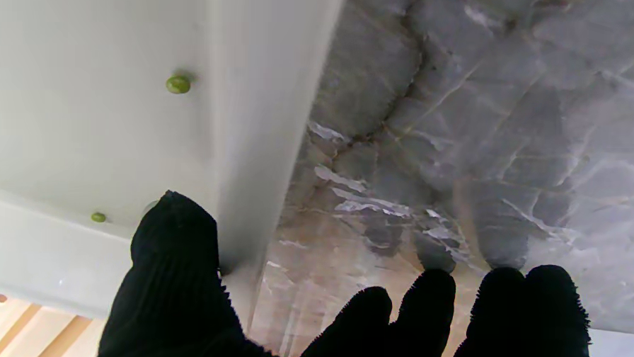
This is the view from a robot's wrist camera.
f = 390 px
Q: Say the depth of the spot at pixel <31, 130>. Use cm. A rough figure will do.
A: 14 cm
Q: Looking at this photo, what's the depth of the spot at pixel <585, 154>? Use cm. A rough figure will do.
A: 9 cm
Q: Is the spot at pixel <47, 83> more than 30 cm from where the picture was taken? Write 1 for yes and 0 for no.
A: 0
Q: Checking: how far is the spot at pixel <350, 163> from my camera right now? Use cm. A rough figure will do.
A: 12 cm
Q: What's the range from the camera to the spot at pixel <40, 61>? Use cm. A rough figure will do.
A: 11 cm
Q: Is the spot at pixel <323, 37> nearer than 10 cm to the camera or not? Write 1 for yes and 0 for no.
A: 1
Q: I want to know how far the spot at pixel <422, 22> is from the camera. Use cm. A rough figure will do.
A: 8 cm
